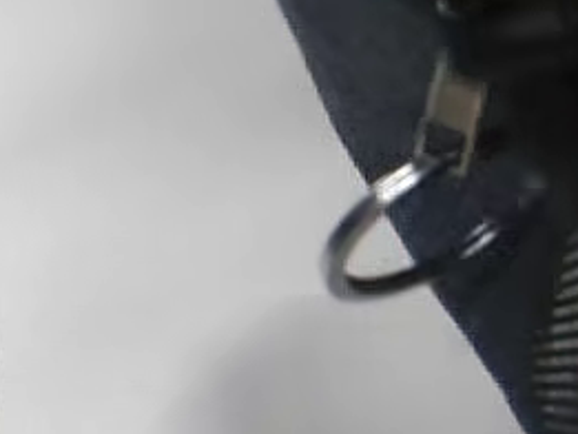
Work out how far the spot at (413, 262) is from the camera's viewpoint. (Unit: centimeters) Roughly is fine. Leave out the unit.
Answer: 18
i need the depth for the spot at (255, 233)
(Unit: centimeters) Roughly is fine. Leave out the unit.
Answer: 19
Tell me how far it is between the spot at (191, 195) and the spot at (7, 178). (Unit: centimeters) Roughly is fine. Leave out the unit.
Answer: 4
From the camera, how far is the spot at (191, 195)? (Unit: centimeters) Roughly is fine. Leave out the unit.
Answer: 20
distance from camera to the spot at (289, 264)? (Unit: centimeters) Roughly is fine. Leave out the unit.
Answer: 19
